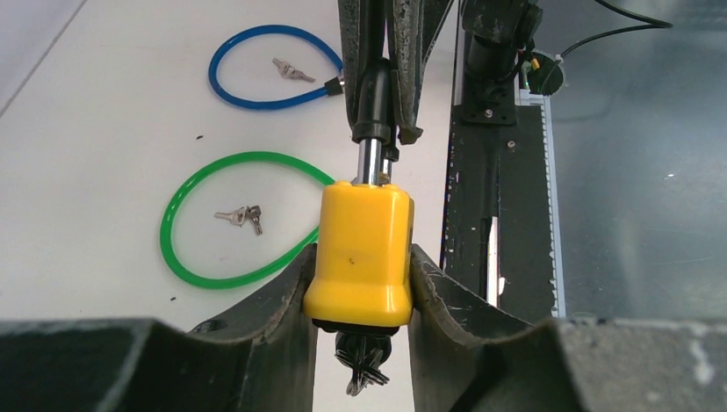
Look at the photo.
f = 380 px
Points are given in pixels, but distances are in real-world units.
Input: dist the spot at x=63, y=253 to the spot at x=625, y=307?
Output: The segment joining the spot at x=63, y=253 and the spot at x=625, y=307 has a length of 664 millimeters.
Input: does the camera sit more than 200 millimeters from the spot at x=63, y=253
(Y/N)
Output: Y
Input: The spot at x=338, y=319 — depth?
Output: The range from the camera to the spot at x=338, y=319 is 96 millimeters.
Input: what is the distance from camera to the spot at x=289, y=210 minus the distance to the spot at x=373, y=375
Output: The range offset of the spot at x=289, y=210 beyond the spot at x=373, y=375 is 364 millimeters.
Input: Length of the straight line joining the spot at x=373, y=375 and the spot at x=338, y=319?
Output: The 3D distance between the spot at x=373, y=375 and the spot at x=338, y=319 comes to 30 millimeters.
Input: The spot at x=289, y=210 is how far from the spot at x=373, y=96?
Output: distance from the spot at x=373, y=96 to the spot at x=289, y=210 is roughly 382 millimeters
